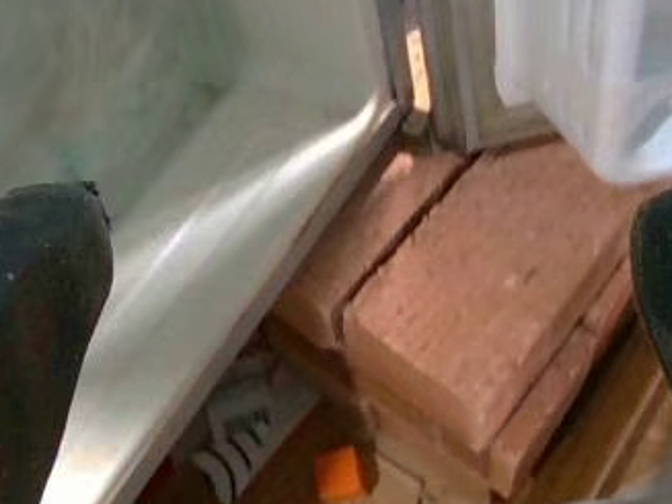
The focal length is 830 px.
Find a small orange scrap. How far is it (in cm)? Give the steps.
Pixel: (340, 470)
Edges: (332, 450), (348, 499)
Size in pixels = sqrt((348 - 332)^2 + (499 - 450)^2) = 52 px
Physical size: about 3.4 cm
Depth = focal length * physical size / size in pixels = 830 * 3.4 / 52 = 54.3 cm
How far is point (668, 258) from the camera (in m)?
0.091
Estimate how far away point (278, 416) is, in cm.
62.2
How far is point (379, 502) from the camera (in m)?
0.577
